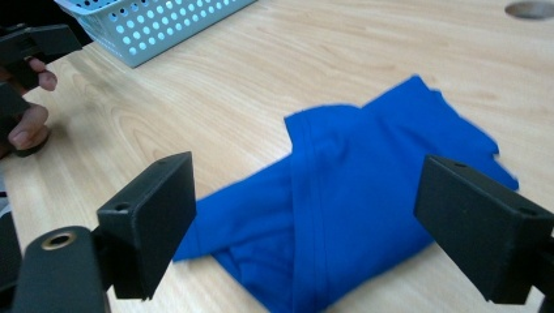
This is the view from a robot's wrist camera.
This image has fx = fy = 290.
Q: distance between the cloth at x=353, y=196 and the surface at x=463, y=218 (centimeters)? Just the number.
10.6
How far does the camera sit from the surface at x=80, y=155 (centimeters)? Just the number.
28.9
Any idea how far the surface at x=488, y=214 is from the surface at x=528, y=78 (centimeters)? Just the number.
25.6
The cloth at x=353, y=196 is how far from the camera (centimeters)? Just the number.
18.1
